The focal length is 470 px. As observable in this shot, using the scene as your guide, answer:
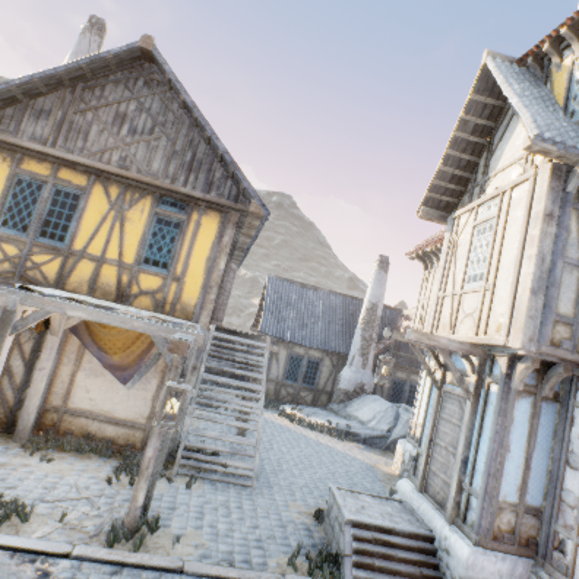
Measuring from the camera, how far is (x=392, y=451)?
17.5 metres

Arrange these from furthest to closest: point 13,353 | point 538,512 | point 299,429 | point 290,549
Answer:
point 299,429
point 13,353
point 290,549
point 538,512

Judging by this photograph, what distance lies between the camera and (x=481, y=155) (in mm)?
10368

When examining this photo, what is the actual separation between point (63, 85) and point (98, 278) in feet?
14.3

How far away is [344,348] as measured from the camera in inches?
899

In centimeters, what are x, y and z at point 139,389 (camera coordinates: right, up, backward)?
(-330, -219, -1085)

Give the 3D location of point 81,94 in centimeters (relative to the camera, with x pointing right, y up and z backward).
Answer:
(-465, 442, -1063)

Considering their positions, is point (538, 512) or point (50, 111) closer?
point (538, 512)

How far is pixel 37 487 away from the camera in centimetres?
822

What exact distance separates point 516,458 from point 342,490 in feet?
11.2

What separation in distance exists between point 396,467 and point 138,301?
30.9ft

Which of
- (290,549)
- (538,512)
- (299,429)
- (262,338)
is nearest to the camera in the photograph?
(538,512)

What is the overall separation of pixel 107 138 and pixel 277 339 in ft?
44.8

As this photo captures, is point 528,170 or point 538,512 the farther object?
point 528,170

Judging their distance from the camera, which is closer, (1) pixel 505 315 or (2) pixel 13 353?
(1) pixel 505 315

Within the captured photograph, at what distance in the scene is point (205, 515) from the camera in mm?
8577

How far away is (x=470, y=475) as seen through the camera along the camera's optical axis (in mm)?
7678

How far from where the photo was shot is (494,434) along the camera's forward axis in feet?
23.7

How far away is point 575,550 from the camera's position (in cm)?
638

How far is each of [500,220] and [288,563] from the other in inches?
266

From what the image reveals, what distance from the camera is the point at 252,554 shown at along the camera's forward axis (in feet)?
24.7

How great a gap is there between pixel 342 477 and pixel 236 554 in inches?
238

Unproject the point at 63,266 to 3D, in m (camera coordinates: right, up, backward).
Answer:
(-4.92, 0.54, -10.66)
